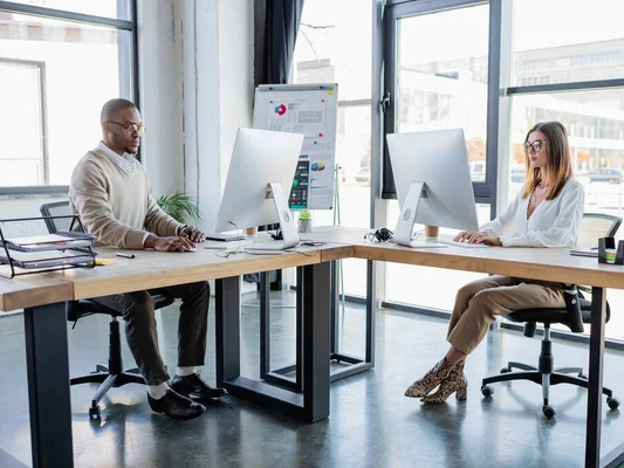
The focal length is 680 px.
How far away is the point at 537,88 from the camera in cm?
418

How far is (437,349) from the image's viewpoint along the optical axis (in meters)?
4.02

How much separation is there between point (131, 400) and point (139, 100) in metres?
3.02

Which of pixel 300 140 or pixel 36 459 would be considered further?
pixel 300 140

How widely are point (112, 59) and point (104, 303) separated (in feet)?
10.3

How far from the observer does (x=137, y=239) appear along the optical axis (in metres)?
2.72

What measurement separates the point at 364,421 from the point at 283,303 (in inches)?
97.0

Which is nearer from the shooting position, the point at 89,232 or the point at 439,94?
the point at 89,232

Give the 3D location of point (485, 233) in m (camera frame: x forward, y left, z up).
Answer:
(3.05, -0.78, 0.00)

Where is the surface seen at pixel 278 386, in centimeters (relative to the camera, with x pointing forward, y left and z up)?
(333, 17, -75)

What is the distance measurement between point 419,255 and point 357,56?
2.86 metres

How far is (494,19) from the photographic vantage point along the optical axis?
4302 mm

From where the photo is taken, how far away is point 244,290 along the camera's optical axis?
563 centimetres

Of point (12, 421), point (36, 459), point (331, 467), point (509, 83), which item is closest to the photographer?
point (36, 459)

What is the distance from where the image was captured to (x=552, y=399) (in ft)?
10.4

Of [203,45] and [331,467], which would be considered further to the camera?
[203,45]

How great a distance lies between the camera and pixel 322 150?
4.10 m

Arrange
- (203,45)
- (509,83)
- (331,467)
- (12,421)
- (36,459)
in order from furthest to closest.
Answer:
(203,45) > (509,83) > (12,421) > (331,467) > (36,459)

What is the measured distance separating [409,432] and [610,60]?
2.52 metres

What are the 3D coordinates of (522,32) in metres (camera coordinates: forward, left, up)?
(4.27, -1.33, 1.27)

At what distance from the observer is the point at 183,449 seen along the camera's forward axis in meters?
2.61

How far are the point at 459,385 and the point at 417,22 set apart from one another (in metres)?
2.74

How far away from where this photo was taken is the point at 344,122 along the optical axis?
532 cm
